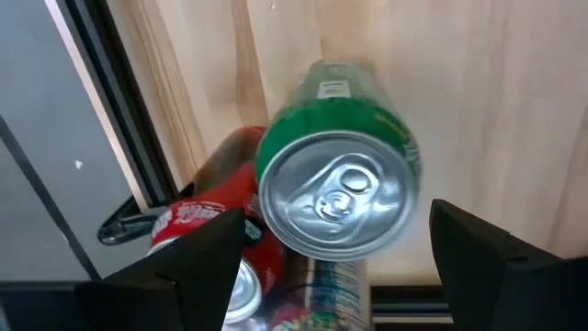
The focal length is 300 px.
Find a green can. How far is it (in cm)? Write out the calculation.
Position in the image: (337, 160)
Opposite edges: (274, 119), (411, 217)
Span in pixels = √((411 − 274)² + (217 − 119)²) = 168 px
True span ≈ 5.8 cm
Distance from the camera = focal length × true span ÷ span in pixels = 300 × 5.8 ÷ 168 = 10.4 cm
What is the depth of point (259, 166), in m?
0.11
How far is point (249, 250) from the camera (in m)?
0.12
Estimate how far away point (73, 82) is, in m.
1.17
